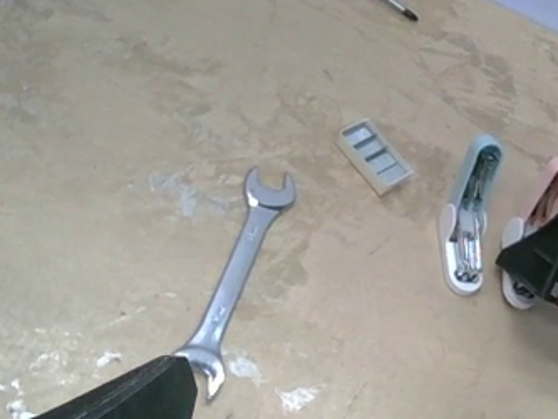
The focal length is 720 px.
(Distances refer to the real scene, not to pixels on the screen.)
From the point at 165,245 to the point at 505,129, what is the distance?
1.009 feet

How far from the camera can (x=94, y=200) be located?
47.1 cm

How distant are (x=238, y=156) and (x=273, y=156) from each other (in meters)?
0.03

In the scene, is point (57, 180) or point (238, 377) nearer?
point (238, 377)

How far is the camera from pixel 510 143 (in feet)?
1.95

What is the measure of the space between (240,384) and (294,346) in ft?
0.14

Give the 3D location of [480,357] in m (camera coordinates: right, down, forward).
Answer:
(0.136, 0.101, 0.472)

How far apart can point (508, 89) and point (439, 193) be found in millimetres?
155

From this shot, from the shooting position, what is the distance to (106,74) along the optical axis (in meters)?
0.53

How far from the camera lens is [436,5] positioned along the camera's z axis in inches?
26.25

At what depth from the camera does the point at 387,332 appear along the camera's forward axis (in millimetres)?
467

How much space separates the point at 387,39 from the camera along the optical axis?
2.046 feet

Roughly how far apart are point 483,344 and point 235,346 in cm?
16.9

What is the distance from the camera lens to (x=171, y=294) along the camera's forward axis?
17.66 inches

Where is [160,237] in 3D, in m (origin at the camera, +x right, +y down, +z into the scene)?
(-0.070, 0.018, 0.468)

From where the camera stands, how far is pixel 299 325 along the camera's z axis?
0.46 m

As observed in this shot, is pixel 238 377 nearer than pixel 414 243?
Yes

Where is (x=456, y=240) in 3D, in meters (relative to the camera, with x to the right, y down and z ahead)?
(0.128, 0.022, 0.509)

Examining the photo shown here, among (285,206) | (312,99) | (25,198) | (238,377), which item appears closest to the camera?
(238,377)

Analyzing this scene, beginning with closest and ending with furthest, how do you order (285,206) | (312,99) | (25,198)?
1. (25,198)
2. (285,206)
3. (312,99)

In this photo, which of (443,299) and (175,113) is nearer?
(443,299)

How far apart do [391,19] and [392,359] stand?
1.057ft

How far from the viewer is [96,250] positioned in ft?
1.49
